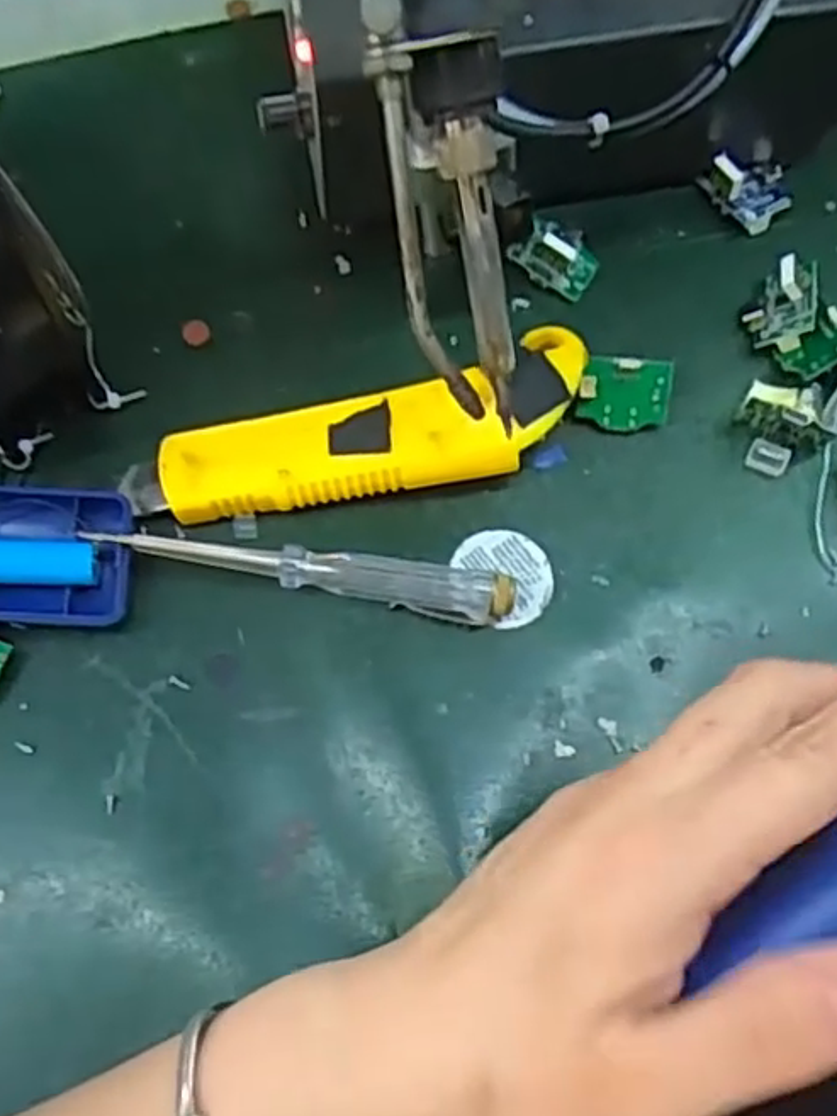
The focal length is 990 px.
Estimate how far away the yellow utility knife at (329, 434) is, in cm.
32.7
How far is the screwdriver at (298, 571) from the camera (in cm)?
32.4
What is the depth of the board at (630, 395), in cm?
33.5
